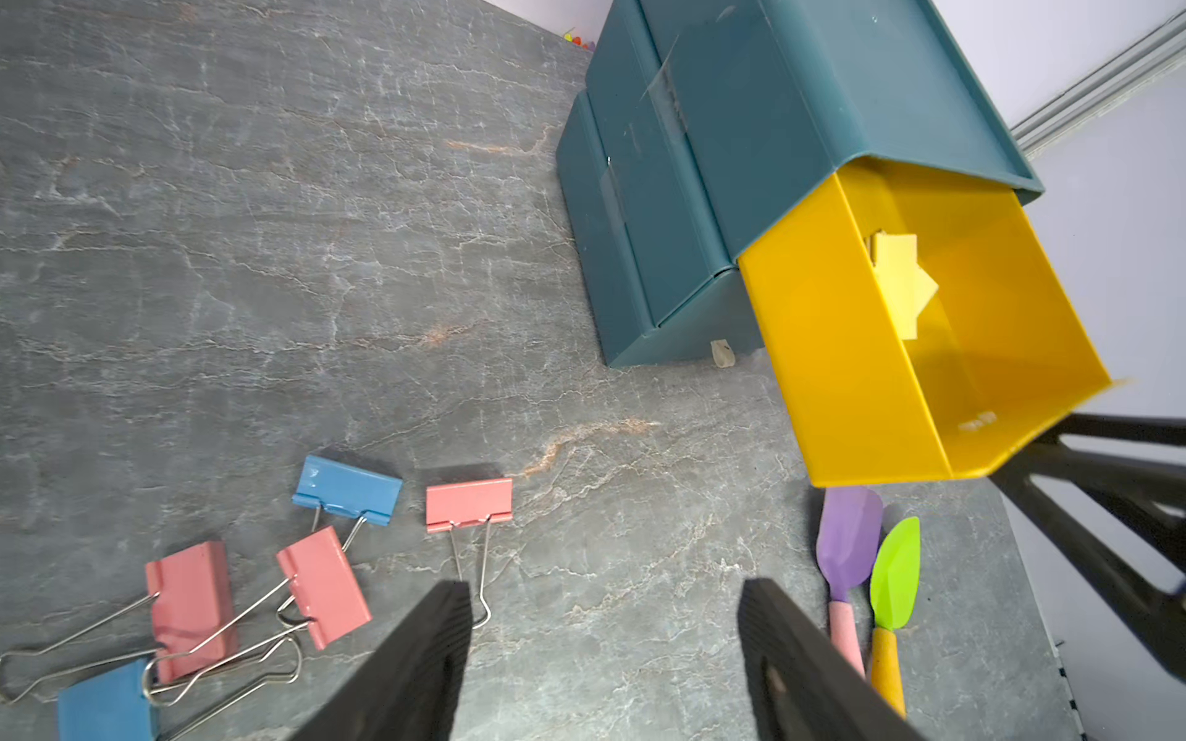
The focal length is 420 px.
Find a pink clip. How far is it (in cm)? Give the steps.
Location: (467, 502)
Edge pixels: (425, 510), (512, 500)
Size in the image = √((512 − 425)² + (510 − 500)²) = 88 px
Real size ≈ 5.1 cm
Distance from the camera = focal length × real size / size in the image = 420 × 5.1 / 88 = 24.3 cm
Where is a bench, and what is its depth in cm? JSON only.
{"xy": [256, 255], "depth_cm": 26.6}
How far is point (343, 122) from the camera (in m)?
0.322
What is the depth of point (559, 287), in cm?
35.6
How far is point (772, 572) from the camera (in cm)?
34.7
